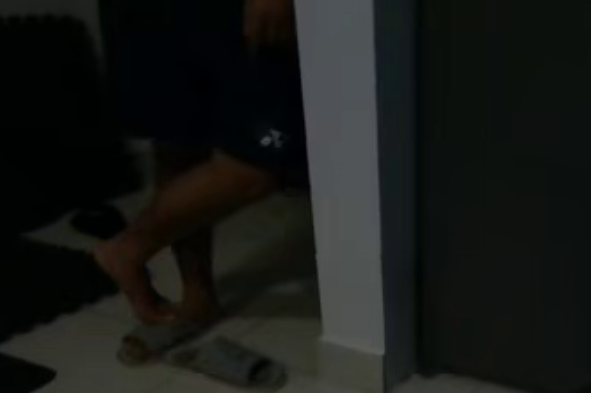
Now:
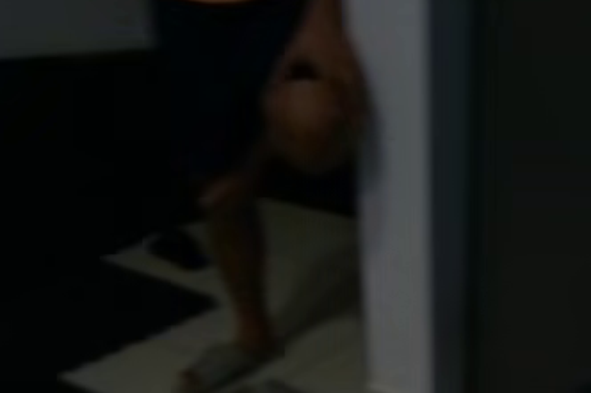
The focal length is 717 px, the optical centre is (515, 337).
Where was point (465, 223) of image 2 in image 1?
[412, 173]
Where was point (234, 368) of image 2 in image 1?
[178, 331]
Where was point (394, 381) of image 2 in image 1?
[347, 333]
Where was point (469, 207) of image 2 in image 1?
[415, 157]
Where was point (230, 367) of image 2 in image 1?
[175, 330]
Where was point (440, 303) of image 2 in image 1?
[391, 251]
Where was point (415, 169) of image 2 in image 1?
[365, 117]
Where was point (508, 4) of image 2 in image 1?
out of view
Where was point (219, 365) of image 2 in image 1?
[164, 328]
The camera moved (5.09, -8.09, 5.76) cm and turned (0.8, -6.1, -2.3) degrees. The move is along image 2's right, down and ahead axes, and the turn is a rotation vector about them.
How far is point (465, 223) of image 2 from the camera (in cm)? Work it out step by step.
Match in image 1: (412, 173)
Lens distortion: small
Corrected for the turn = (412, 173) rotated by (-0.8, 6.1, 2.3) degrees = (496, 183)
Disparity in y = 183 - 223 = -40 px
Pixels from centre = 183 - 337 = -154 px
Depth = (focal length * move down - pixels from centre * move ahead) / disparity = (717 * (-8.09) - (-154) * 5.76) / (-40) = (-5800.53 - (-887.04)) / (-40) = -4913.49 / (-40) = 122.8 cm
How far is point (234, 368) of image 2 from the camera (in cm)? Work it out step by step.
Match in image 1: (178, 331)
Lens distortion: small
Corrected for the turn = (178, 331) rotated by (-0.8, 6.1, 2.3) degrees = (267, 330)
Disparity in y = 330 - 368 = -38 px
Pixels from centre = 330 - 337 = -7 px
Depth = (focal length * move down - pixels from centre * move ahead) / disparity = (717 * (-8.09) - (-7) * 5.76) / (-38) = (-5800.53 - (-40.32)) / (-38) = -5760.21 / (-38) = 151.6 cm
